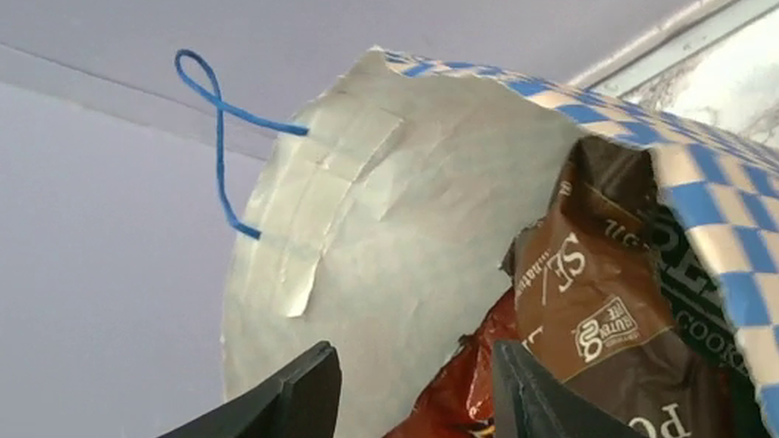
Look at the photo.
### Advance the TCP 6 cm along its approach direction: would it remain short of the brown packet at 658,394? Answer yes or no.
No.

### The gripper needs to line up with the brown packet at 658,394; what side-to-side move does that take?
Right 3.7 in.

